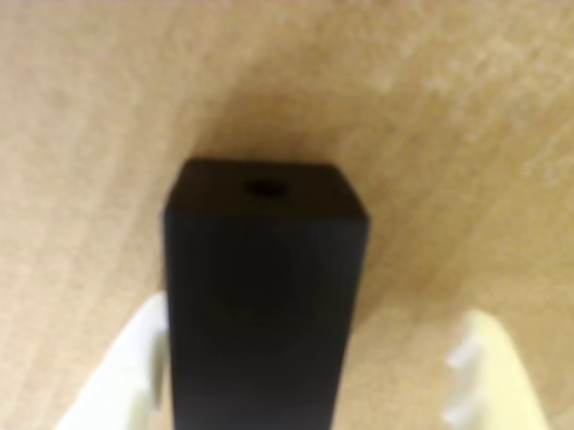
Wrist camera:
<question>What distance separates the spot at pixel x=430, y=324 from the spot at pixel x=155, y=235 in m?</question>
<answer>It comes to 0.047 m.</answer>
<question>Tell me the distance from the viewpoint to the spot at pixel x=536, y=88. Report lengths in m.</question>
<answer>Roughly 0.106 m from the viewpoint.</answer>
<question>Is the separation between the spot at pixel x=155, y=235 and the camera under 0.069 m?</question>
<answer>no</answer>
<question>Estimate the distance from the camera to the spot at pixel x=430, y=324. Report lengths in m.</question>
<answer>About 0.126 m from the camera.</answer>
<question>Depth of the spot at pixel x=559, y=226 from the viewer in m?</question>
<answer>Estimated at 0.119 m.</answer>
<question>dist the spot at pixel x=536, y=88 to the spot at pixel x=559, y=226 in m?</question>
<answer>About 0.024 m, straight-line.</answer>
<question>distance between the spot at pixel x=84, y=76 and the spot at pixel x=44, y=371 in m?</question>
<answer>The distance is about 0.049 m.</answer>
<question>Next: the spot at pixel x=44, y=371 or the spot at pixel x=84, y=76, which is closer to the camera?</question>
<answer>The nearer one is the spot at pixel x=84, y=76.</answer>
